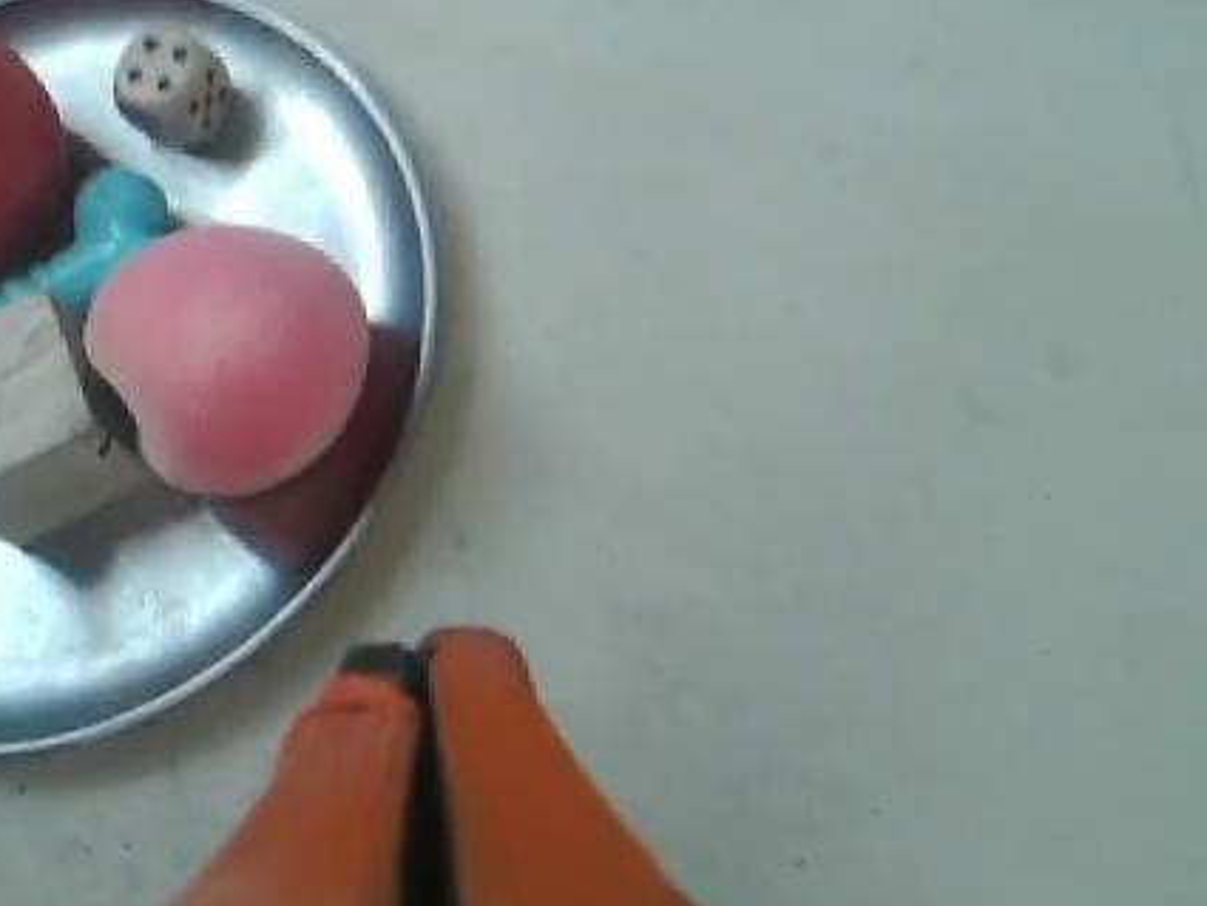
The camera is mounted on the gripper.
The die located at (174, 92) has a width of 4.0 cm.
The distance from the camera to the die located at (174, 92) is 45.4 cm.
